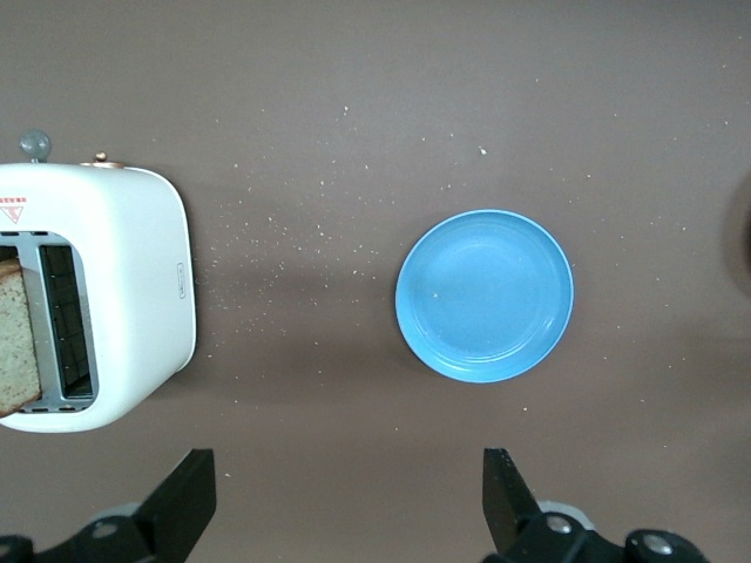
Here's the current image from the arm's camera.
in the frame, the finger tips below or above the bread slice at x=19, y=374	below
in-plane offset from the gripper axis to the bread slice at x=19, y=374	left by 10.6 inches; down by 0.9 inches
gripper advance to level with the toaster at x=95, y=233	7.4 inches
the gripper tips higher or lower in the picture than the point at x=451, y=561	higher
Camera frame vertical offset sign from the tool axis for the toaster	up
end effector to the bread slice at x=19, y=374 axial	7.2 inches
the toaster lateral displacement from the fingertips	left by 8.2 inches
